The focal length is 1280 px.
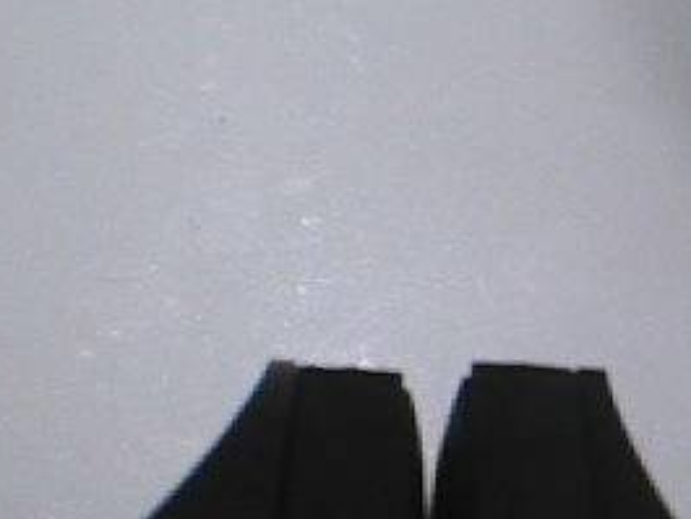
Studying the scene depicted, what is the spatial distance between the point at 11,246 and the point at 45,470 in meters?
0.080

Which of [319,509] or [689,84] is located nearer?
[319,509]

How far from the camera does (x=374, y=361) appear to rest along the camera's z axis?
1.229ft

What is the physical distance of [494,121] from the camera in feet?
1.415

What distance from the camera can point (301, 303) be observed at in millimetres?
387

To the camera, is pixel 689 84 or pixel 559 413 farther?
pixel 689 84

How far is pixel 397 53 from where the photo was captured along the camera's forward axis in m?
0.453

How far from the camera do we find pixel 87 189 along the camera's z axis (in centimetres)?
41.8

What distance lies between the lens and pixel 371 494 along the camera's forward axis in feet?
0.323

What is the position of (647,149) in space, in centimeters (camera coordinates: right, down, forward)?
(10.1, -3.7, 42.1)

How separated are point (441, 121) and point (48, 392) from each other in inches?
6.13

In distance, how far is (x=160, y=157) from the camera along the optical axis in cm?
42.5

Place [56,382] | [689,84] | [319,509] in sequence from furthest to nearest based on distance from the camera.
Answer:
[689,84] → [56,382] → [319,509]

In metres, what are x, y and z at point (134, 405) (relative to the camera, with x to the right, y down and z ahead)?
(-0.059, 0.041, 0.368)

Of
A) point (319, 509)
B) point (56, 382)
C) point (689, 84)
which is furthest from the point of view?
point (689, 84)

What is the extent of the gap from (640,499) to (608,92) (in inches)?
14.00

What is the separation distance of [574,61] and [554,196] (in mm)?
65

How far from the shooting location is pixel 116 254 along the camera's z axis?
0.401m

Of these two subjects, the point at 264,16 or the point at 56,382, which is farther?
the point at 264,16

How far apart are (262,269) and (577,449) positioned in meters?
0.295

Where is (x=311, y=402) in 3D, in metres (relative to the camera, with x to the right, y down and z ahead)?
(-0.003, 0.012, 0.110)

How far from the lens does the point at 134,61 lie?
1.490 feet

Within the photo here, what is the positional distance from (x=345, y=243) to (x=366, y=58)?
0.277 feet
